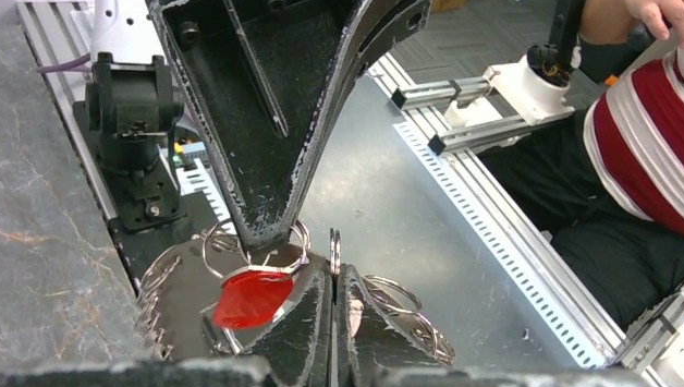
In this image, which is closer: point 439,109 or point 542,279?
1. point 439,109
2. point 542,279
2
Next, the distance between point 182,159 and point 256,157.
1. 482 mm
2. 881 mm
1
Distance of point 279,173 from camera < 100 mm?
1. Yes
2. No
2
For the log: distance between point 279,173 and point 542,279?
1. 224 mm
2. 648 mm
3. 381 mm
2
